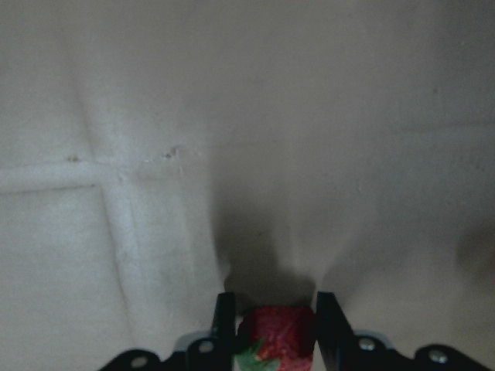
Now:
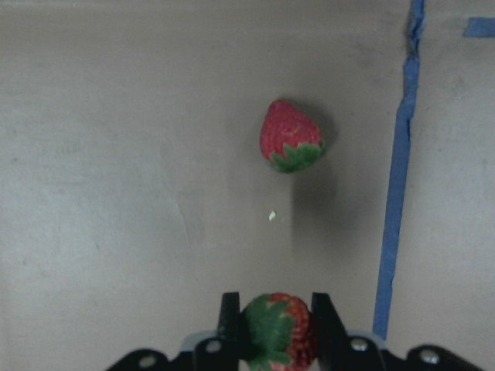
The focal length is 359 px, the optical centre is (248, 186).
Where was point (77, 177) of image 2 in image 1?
hidden
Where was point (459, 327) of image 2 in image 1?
out of view
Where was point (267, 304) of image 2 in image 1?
moved
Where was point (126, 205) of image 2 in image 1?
hidden
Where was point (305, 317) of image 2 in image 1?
moved
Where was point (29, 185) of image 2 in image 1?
hidden
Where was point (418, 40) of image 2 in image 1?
out of view
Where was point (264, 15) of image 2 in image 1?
out of view
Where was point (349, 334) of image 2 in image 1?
on the gripper
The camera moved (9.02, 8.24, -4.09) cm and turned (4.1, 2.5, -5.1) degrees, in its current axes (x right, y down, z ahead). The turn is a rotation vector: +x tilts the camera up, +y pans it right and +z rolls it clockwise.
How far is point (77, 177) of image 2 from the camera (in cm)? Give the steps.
Match in image 1: hidden, so can't triangulate
Depth ≈ 19.8 cm
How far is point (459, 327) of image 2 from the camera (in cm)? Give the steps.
Match in image 1: out of view, so can't triangulate
Depth ≈ 23.6 cm
